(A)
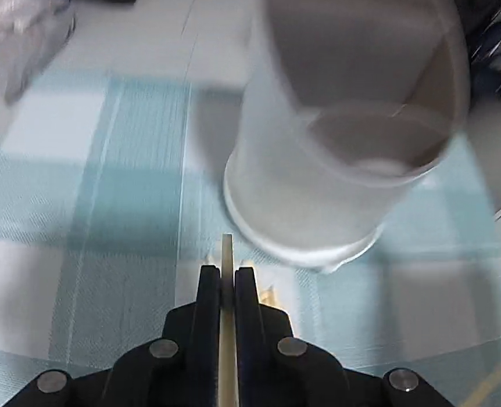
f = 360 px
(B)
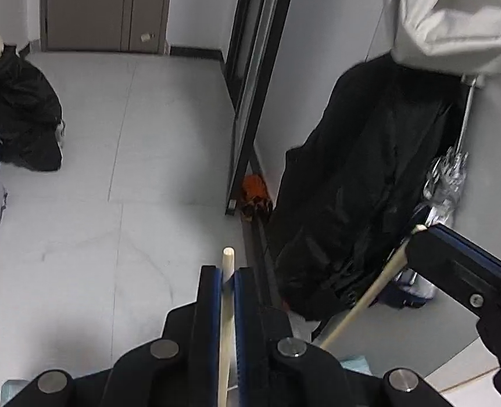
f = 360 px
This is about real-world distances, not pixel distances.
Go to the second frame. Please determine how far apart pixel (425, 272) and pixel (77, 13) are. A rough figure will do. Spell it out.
two hundred forty-four centimetres
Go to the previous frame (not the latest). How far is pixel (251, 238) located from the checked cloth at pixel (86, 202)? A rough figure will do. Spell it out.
twelve centimetres
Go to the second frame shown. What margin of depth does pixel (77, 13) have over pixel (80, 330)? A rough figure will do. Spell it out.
one hundred ten centimetres
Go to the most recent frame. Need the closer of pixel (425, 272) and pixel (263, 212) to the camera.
pixel (425, 272)
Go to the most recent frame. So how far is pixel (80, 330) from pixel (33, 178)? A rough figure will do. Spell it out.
sixty-four centimetres
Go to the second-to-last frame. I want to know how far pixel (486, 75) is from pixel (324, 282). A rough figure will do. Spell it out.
thirty-seven centimetres
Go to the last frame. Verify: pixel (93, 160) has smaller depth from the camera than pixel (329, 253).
no
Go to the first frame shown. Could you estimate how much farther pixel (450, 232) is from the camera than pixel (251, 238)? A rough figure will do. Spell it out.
four centimetres
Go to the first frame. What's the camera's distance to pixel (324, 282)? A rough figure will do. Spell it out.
twenty-four centimetres
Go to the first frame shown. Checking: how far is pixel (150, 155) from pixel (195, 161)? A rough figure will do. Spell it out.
four centimetres
